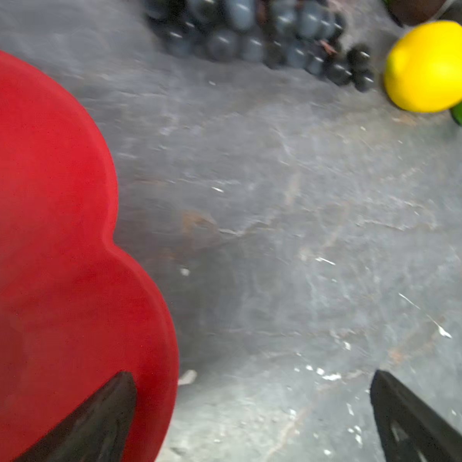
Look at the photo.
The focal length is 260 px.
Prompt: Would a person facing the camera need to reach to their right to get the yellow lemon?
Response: No.

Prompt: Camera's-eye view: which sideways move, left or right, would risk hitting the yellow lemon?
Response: Right.

